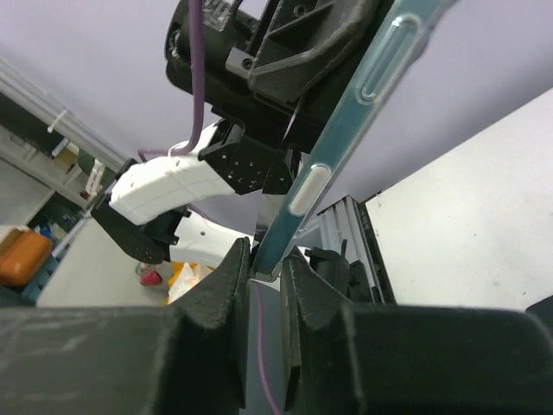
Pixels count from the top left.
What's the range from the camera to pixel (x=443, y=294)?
Around 48.5 cm

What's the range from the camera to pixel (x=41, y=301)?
Around 202.2 cm

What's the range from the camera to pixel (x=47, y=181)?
Around 256.9 cm

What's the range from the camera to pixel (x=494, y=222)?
Around 49.4 cm

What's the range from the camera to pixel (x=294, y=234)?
Around 11.8 cm

